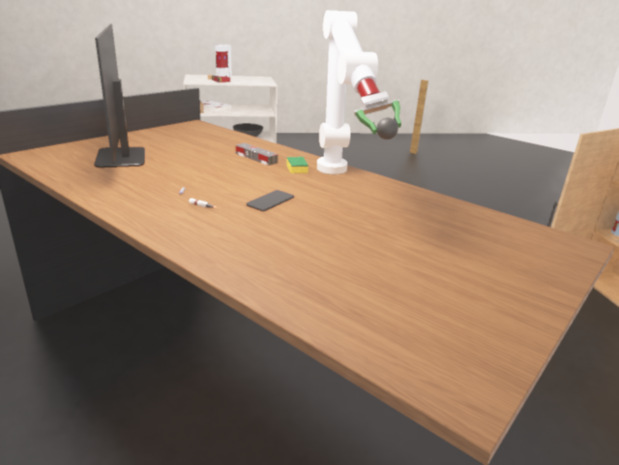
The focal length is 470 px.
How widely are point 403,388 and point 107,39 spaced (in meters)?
1.486

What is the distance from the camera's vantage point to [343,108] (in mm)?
1673

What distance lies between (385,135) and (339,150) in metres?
0.522

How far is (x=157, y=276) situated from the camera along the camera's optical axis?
7.923ft

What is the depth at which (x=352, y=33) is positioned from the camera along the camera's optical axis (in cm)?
146.6

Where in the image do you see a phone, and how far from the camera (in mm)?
(270,201), 1462 mm

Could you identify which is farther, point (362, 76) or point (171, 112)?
point (171, 112)

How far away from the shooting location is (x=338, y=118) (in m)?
1.674

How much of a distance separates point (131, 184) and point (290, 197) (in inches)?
20.65

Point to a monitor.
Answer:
(114, 108)

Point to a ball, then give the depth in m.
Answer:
[387, 128], 1.203 m

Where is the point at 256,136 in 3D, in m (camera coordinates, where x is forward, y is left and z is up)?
(2.896, 0.322, 0.587)

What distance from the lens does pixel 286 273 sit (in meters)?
1.102

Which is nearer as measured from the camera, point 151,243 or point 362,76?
point 151,243

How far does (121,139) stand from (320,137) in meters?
0.723

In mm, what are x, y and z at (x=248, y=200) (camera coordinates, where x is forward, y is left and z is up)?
(1481, 192, 101)

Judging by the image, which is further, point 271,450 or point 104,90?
point 271,450

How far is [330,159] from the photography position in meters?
1.733

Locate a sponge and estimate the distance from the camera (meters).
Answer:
(297, 165), 1.711 meters

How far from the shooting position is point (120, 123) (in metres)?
1.696

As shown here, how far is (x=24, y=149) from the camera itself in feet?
5.873
